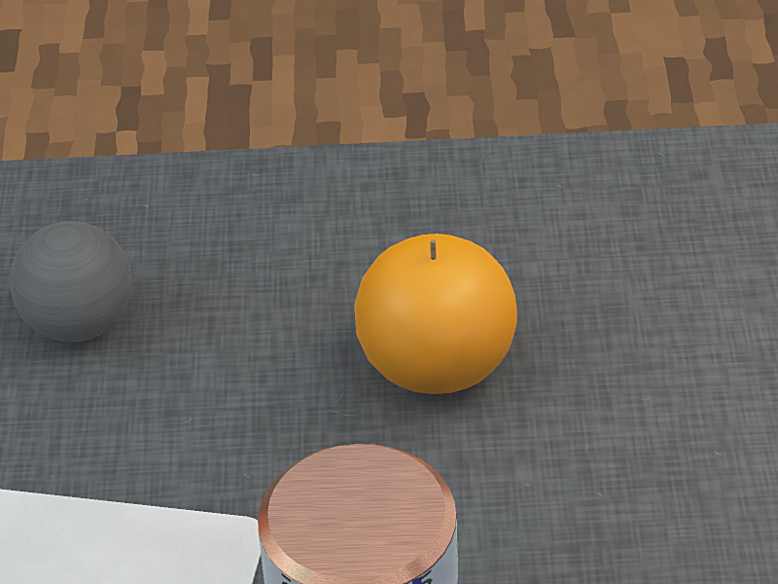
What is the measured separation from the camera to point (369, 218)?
111.0 cm

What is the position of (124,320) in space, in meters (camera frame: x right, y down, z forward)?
(-0.127, 0.014, 1.063)

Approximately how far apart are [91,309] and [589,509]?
24.7 centimetres

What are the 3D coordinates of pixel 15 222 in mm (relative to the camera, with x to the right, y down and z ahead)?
(-189, -35, 1119)

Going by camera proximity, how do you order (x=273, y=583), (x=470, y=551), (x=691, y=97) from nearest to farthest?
1. (x=273, y=583)
2. (x=470, y=551)
3. (x=691, y=97)

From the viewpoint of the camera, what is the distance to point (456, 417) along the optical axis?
1007 millimetres

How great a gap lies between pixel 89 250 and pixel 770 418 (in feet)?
1.049

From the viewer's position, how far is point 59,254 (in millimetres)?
1017

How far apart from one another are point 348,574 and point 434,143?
0.398m

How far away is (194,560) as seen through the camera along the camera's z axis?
949 mm

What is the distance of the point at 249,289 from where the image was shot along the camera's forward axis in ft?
3.528

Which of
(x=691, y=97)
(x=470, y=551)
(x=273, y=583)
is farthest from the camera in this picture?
(x=691, y=97)

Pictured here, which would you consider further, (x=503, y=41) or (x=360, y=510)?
(x=503, y=41)

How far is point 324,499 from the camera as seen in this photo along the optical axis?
82.6 centimetres

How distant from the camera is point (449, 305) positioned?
972 mm

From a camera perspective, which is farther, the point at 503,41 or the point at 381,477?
the point at 503,41

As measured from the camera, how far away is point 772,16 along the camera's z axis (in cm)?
273.9

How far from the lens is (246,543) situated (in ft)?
3.132

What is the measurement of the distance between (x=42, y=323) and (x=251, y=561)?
162 mm

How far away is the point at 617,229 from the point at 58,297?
0.915 ft

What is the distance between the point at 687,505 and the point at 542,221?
19.8cm

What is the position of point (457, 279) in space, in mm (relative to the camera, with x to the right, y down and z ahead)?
(30, -5, 977)
